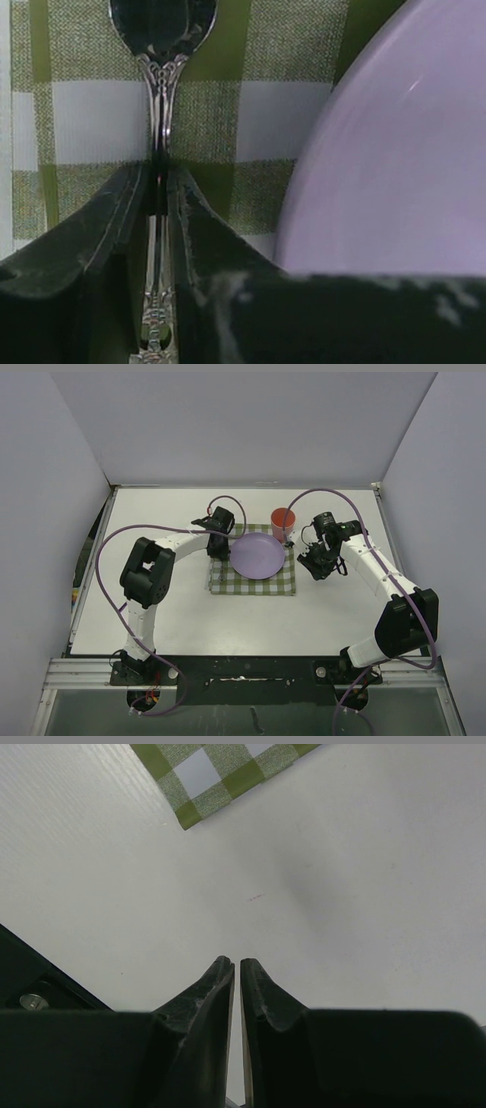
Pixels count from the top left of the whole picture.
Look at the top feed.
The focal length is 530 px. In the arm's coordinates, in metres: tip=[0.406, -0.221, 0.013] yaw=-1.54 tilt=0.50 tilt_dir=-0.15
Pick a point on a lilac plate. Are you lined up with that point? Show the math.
Lilac plate: at (447, 165)
Spot straight below the gripper: (155, 172)
Error right in the picture: about 0.085 m
Error up in the picture: about -0.001 m
Picture right, in the arm's axes = (cos(yaw), sin(yaw)) = (cos(-1.54), sin(-1.54)) = (0.031, -1.000)
Picture up, in the arm's axes = (-sin(yaw), cos(yaw)) = (1.000, 0.031)
Move = error right * picture right + error up * picture up = 0.085 * (0.031, -1.000) + (-0.001) * (1.000, 0.031) = (0.002, -0.085) m
Goal = tip + move = (0.406, -0.221) + (0.002, -0.085) = (0.408, -0.306) m
Distance to move = sqrt(0.002^2 + (-0.085)^2) = 0.085 m
Lined up (within 0.02 m)? 0.085 >= 0.02, so no
